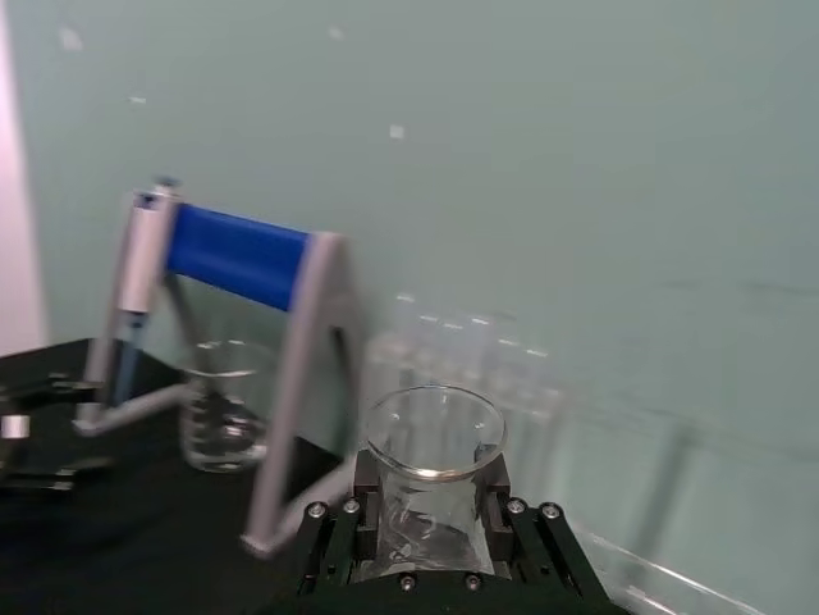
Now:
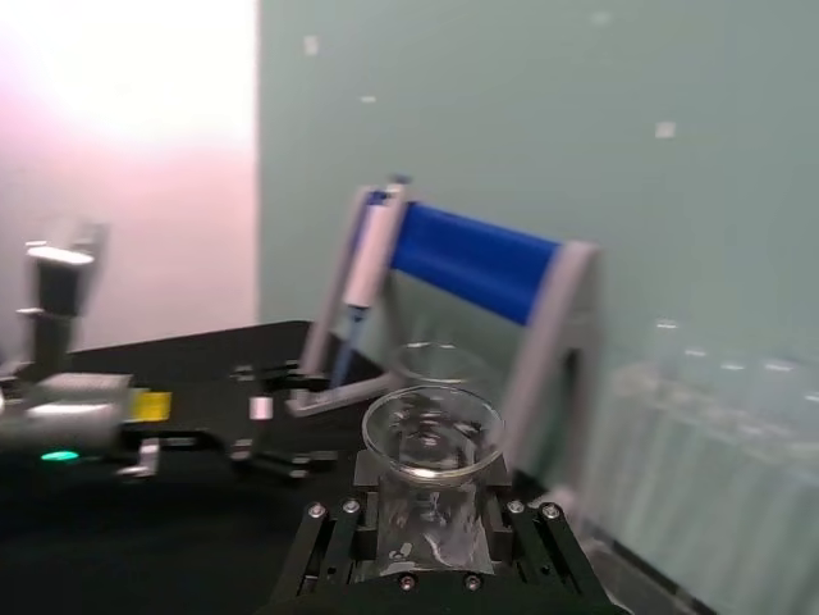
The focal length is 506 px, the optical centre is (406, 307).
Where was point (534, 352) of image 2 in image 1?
[297, 334]
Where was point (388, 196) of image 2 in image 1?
[154, 199]
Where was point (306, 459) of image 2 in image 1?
[73, 470]
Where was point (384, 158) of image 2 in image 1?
[163, 160]
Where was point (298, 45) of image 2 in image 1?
[55, 37]
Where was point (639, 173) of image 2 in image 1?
[382, 169]
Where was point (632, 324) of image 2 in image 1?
[393, 301]
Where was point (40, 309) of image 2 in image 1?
out of view
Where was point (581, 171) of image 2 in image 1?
[338, 168]
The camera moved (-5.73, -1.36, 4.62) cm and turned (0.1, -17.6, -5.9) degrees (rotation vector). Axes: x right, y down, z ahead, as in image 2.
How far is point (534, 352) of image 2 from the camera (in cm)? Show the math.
Match in image 1: (297, 334)
Lens distortion: small
With the camera's turn undone = (297, 334) rotated by (-0.1, 17.6, 5.9) degrees = (452, 331)
Disparity in x = 452 - 534 = -82 px
Pixels from centre = 452 - 406 = 46 px
Depth = (focal length × move right - pixels from centre × move ahead) / disparity = (506 × (-5.73) - 46 × 4.62) / (-82) = (-2899.38 - 212.52) / (-82) = -3111.9 / (-82) = 38.0 cm
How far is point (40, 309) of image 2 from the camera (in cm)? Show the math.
Match in image 1: out of view, so can't triangulate
Depth by eye ≈ 26.2 cm
